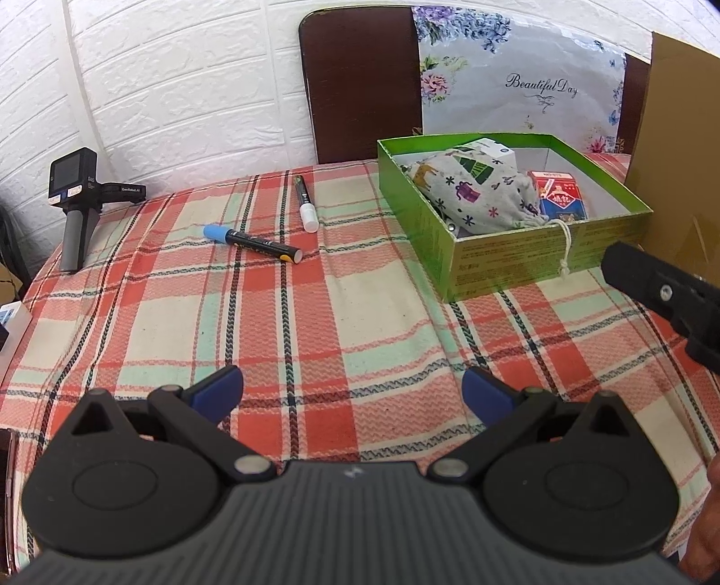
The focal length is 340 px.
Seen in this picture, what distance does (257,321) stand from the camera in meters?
0.274

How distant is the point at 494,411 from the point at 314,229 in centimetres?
29.0

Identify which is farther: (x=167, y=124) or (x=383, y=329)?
(x=167, y=124)

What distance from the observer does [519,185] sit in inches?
9.90

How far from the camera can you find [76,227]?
1.130 ft

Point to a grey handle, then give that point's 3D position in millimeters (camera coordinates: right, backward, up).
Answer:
(76, 207), at (-404, -342, 122)

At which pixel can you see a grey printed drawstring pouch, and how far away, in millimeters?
(477,193), 274 millimeters

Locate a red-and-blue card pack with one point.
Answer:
(560, 196)

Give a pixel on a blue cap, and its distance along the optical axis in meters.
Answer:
(216,233), 0.352 meters

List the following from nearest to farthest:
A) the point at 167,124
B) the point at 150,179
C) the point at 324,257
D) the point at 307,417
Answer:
the point at 307,417 → the point at 324,257 → the point at 167,124 → the point at 150,179

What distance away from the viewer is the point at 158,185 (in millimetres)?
484

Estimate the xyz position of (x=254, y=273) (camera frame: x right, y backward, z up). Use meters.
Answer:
(-0.103, -0.318, 0.019)

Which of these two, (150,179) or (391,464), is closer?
(391,464)

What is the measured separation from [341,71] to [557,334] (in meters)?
0.431

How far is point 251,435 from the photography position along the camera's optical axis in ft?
0.666

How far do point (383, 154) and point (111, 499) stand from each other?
37.2cm

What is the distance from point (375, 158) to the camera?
1.639ft

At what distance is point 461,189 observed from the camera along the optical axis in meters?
0.279

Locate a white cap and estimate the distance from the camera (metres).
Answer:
(310,220), 0.351 metres

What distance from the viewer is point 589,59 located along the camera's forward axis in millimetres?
395

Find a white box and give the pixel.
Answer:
[488,151]

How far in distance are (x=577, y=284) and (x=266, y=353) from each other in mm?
293

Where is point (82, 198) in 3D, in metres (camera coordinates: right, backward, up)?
(-0.392, -0.342, 0.133)
